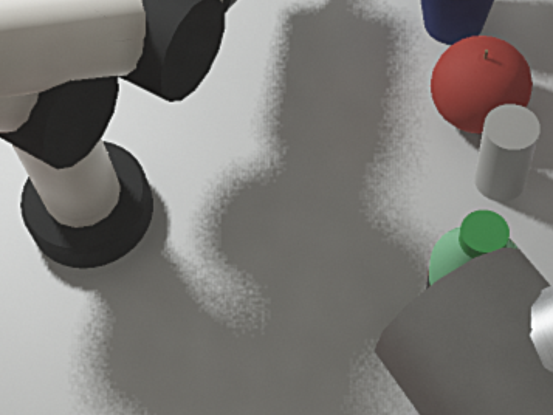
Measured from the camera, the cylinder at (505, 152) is 0.800 m away.
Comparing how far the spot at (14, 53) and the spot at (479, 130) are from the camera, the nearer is the spot at (14, 53).
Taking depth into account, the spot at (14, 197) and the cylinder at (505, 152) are 0.418 m apart.
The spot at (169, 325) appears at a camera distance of 0.835 m.
